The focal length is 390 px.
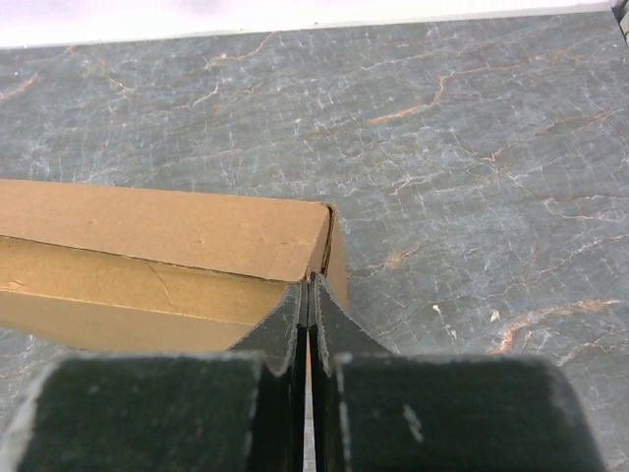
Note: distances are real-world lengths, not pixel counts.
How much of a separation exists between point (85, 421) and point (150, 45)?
2.030 feet

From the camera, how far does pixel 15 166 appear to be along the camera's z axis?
467 mm

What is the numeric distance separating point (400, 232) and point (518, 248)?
0.347 feet

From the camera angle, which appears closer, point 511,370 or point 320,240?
point 511,370

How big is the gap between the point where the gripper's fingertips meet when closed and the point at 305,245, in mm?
20

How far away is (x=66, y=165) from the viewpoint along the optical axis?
1.500ft

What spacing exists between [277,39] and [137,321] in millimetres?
450

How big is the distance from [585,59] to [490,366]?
1.772 ft

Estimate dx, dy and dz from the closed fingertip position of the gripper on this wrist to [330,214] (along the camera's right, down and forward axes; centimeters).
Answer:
(1.1, -2.9, 3.4)

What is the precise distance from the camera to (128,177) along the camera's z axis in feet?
1.44

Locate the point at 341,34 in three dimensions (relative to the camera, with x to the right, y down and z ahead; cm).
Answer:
(3.8, -26.4, 50.0)

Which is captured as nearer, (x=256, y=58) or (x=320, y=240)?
(x=320, y=240)

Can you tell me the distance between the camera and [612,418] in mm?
281

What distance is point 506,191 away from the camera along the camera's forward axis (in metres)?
0.37

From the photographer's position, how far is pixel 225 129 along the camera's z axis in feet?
1.48

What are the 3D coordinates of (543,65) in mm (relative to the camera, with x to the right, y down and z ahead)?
(266, -197, 437)

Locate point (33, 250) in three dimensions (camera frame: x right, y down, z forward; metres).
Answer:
(-0.135, 0.007, 0.185)

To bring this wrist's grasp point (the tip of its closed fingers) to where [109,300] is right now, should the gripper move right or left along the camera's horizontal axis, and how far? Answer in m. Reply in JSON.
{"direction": "left", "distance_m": 0.087}

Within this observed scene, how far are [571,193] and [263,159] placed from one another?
310 mm

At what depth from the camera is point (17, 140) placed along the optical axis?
48.7 centimetres

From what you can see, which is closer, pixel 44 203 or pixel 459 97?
pixel 44 203

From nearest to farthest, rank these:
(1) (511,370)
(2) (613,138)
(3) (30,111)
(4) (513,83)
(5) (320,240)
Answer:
(1) (511,370), (5) (320,240), (2) (613,138), (4) (513,83), (3) (30,111)

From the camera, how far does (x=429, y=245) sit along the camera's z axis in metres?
0.36

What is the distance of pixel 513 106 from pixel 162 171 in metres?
0.40

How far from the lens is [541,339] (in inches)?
12.20

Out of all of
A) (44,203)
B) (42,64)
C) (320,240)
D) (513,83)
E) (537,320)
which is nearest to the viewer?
(320,240)

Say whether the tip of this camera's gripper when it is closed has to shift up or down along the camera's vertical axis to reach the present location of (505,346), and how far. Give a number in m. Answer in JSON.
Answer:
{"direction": "down", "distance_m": 0.071}
